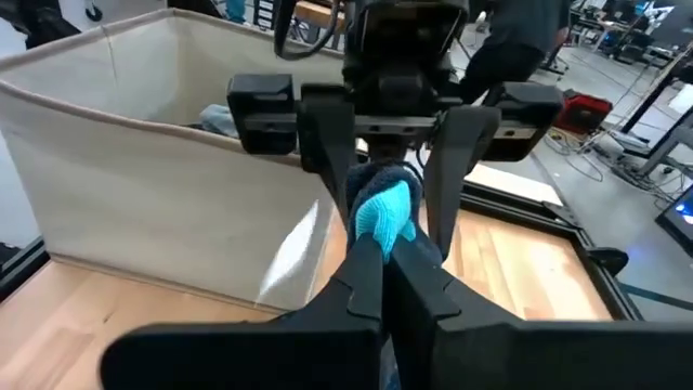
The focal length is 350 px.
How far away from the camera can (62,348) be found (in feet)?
1.011

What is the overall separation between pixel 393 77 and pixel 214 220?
218 millimetres

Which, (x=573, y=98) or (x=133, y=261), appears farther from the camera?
(x=573, y=98)

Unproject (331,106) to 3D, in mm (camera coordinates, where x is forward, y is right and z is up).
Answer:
(182, -7, 45)

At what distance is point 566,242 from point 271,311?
550 mm

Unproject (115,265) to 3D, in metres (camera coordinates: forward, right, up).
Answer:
(0.379, -0.248, -0.077)

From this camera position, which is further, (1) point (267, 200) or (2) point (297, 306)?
(2) point (297, 306)

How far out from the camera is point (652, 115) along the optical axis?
432.7 cm

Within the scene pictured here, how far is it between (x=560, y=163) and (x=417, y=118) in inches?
153.52

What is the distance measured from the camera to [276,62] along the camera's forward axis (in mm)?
514

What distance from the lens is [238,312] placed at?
14.83 inches

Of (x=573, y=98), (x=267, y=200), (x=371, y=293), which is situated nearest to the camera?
(x=371, y=293)

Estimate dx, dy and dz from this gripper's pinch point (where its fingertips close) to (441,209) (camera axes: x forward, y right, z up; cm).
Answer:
(5.9, 3.6, 1.1)

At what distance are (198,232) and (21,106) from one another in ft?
0.547

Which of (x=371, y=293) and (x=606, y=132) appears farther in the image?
(x=606, y=132)

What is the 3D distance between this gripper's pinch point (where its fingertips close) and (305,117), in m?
0.102

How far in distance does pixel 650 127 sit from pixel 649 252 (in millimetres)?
2611

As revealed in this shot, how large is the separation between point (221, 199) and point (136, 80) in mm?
243

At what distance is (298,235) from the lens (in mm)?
325

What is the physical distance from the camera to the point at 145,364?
35 millimetres

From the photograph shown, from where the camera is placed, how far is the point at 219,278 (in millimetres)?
374

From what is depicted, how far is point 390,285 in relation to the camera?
8.7 cm

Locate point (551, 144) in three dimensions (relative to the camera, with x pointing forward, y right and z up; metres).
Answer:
(3.840, 2.267, 0.548)

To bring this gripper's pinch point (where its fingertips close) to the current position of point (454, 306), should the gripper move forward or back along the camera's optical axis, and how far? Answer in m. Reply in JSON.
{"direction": "back", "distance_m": 0.045}

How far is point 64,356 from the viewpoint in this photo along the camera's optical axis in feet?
0.994

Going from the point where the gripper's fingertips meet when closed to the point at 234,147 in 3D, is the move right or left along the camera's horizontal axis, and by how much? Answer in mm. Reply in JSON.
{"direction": "left", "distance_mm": 97}

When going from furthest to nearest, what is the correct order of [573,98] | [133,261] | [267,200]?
[573,98], [133,261], [267,200]
